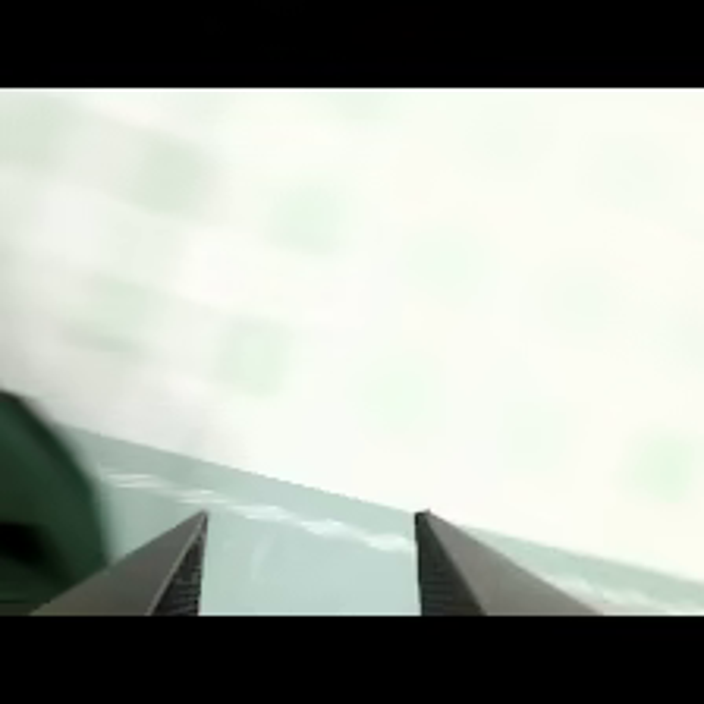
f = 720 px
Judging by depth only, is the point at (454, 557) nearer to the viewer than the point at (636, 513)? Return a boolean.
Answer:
True
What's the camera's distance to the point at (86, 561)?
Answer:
371 millimeters.
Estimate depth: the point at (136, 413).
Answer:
389 millimeters.
